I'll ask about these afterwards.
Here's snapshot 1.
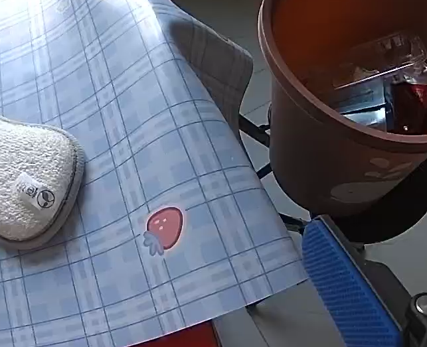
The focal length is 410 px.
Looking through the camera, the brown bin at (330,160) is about 0.401 metres away.
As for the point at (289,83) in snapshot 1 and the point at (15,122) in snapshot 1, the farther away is the point at (289,83) in snapshot 1.
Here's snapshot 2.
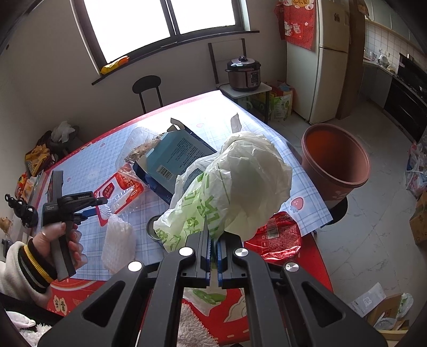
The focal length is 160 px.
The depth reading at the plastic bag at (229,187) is 0.099 metres.
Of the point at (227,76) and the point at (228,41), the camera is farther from the point at (227,76).
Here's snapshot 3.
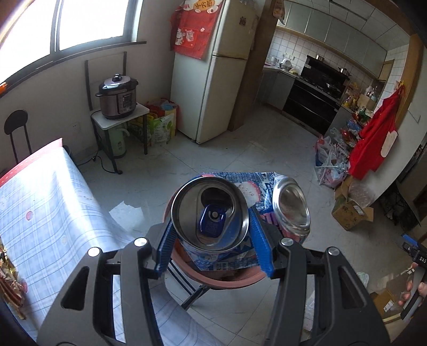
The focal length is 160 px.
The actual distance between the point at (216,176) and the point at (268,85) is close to 2.844 metres.
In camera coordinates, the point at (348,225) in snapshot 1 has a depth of 0.566 metres.
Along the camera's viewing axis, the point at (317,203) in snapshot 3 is 1.371 metres out.
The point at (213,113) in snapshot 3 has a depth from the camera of 1.415 metres.
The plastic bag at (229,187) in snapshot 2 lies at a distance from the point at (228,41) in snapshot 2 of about 1.604 metres.
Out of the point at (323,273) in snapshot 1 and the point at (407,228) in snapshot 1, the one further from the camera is the point at (407,228) in snapshot 1.
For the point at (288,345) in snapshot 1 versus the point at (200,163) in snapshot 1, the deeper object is the point at (288,345) in snapshot 1.
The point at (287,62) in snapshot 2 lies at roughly 1.268 metres from the camera.
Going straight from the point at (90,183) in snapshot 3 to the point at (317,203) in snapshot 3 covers 2.030 metres.
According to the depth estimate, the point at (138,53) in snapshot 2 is 1.006 metres from the camera.
